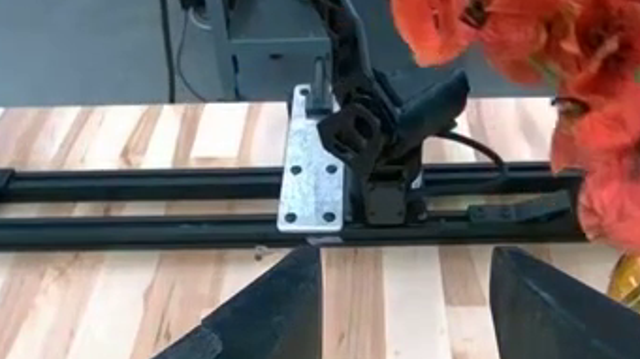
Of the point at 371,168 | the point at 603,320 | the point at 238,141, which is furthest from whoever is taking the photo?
the point at 238,141

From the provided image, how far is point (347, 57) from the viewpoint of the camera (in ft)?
1.28

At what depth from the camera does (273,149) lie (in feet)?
1.84

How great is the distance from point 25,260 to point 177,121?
0.617 ft

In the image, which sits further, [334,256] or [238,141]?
[238,141]

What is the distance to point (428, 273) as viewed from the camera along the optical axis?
1.499 ft

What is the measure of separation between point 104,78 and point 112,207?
182.5cm

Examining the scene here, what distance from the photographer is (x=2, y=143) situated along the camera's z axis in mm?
591

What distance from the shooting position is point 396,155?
0.41 meters

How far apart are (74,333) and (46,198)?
0.457 feet

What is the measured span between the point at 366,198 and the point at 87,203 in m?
0.24

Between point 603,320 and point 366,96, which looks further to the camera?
point 366,96

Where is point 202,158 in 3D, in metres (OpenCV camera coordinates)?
(-0.105, -0.019, 0.557)

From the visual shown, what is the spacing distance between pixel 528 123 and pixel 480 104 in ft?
0.16

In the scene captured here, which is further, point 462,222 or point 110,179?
point 110,179

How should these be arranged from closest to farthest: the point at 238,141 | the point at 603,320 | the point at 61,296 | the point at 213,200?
the point at 603,320 < the point at 61,296 < the point at 213,200 < the point at 238,141

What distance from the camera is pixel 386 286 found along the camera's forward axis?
1.480 ft

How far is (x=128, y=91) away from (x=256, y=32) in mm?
536

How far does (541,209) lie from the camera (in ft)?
1.50

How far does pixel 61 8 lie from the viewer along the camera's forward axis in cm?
260.5

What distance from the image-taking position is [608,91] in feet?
0.53

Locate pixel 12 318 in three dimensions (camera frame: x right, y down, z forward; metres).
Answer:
(-0.224, 0.101, 0.455)

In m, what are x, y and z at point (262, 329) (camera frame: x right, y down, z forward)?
(-0.007, 0.018, 0.074)
